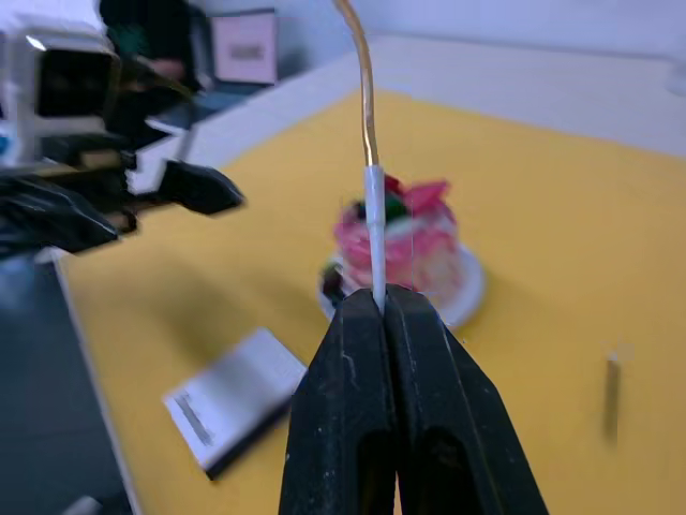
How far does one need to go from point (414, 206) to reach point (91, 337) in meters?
0.303

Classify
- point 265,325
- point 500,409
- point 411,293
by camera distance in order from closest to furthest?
1. point 500,409
2. point 411,293
3. point 265,325

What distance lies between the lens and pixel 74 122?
0.242m

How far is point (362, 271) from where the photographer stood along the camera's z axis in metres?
0.277

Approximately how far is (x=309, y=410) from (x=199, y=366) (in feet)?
0.893

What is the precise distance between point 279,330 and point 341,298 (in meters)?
0.055

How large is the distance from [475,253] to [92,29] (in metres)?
0.300

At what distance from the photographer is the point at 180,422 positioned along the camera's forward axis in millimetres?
273

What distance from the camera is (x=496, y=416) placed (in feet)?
0.203

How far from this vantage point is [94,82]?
0.788ft

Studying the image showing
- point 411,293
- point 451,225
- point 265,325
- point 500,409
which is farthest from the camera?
point 265,325

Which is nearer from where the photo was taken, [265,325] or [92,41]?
[92,41]

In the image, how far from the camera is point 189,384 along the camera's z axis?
0.295 m

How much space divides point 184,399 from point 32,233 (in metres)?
0.152

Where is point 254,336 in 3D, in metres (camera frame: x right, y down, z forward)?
(-0.065, 0.063, 0.315)

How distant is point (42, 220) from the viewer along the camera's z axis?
0.586ft

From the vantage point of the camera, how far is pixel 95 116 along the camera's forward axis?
0.251 meters

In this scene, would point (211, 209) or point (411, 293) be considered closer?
point (411, 293)

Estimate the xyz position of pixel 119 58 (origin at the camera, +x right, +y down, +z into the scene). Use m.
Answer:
(-0.133, -0.117, 0.249)

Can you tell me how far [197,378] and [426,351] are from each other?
26.6 centimetres

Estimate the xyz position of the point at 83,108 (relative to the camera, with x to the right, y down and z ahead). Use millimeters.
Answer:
(-151, -84, 243)

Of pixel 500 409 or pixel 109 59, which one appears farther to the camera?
pixel 109 59

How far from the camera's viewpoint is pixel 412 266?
262 mm
